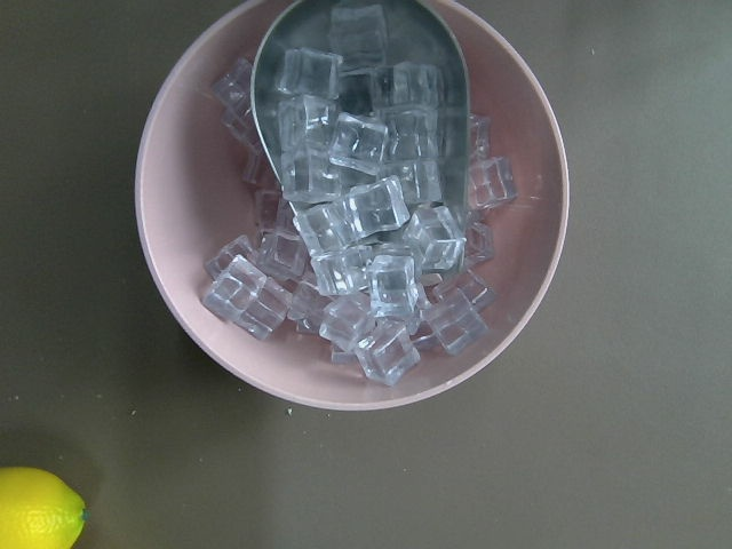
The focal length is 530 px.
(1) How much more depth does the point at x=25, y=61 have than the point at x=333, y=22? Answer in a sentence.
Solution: The point at x=25, y=61 is farther by 85 millimetres.
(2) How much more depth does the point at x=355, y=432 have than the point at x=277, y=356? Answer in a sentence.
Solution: The point at x=355, y=432 is farther by 67 millimetres.
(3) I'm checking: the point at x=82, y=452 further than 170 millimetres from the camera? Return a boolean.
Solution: True
